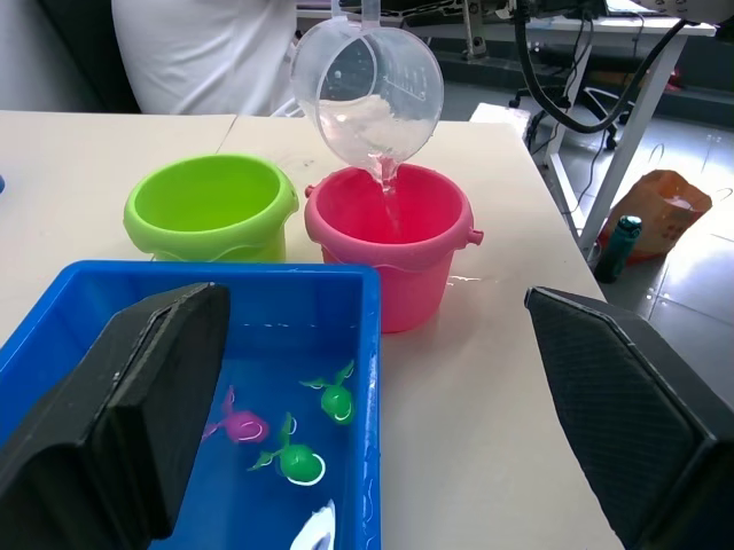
Roughly how much farther back than pixel (235, 406) is pixel (156, 222), in mm? Roughly is fine.
Answer:
51
What's the camera's distance to pixel (508, 505), in mm? Roughly is fine.
Answer:
257
Say the depth of pixel (593, 284). Measure in mm. Roughly is fine.
Answer:
401
What's the camera's distance to pixel (338, 234), in mm? Roughly is fine.
Answer:
294
